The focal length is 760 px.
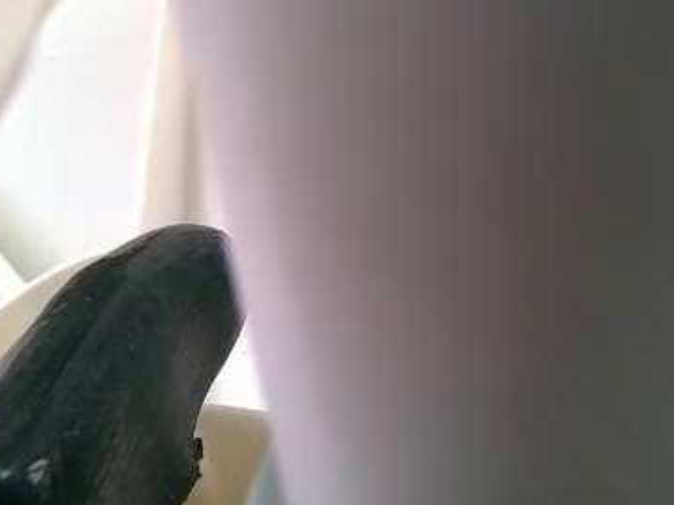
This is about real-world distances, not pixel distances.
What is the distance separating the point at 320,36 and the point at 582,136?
0.66 inches

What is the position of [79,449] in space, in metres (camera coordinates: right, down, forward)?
(-0.020, 0.015, 0.062)

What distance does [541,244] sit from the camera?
1.86 inches

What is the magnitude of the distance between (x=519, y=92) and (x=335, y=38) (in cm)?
1.1

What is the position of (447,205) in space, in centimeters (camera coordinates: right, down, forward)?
(0.7, -0.3, 4.7)

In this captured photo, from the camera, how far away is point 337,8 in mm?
43

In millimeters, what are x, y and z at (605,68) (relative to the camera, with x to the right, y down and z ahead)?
(15, -11, 42)

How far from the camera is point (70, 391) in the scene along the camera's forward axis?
0.064m

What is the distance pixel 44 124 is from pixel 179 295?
18.2 centimetres

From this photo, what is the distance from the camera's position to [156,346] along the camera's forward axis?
0.072 metres

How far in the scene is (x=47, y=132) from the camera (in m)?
0.236

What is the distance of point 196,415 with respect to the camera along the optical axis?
0.264ft

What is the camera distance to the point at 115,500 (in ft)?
0.214

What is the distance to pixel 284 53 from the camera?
0.048 m

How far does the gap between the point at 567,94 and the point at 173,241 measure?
5.1 centimetres

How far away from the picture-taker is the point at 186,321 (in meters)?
0.076
